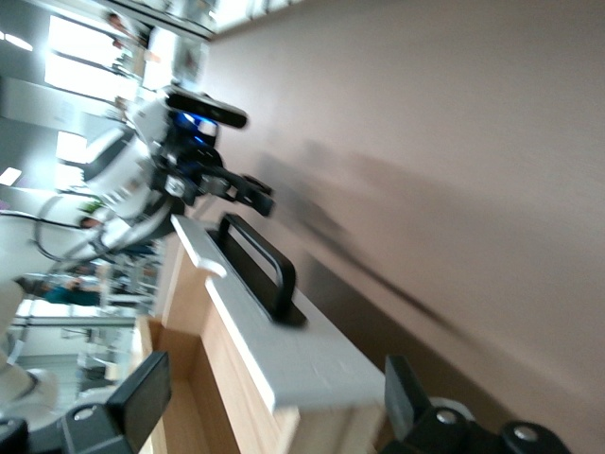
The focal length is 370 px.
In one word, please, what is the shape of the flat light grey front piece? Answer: Rectangular
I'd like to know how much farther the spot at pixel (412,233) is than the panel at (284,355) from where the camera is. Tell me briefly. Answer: The gap is 152 millimeters.
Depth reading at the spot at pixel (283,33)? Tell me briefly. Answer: Approximately 690 millimeters.
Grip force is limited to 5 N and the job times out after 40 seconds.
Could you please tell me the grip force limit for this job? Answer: The grip force limit is 5 N.
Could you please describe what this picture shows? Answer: A sideways view from a gripper shows an open wooden drawer or box with a light grey front and a black handle, next to a plain wall-like surface, with a white robot arm and a bright room in the background.
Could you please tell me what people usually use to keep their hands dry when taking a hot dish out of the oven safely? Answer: People usually use dry oven gloves to protect their hands.
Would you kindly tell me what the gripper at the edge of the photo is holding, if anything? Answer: The gripper at the edge is open and isn't holding anything.
